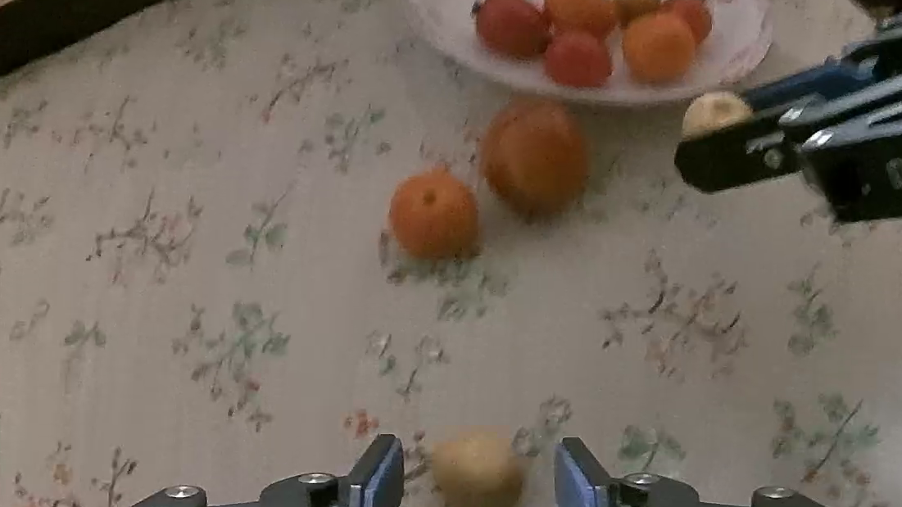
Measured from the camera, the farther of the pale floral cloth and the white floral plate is the white floral plate.
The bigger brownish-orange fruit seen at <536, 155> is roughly four centimetres across.
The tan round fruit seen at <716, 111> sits eighteen centimetres from the camera.
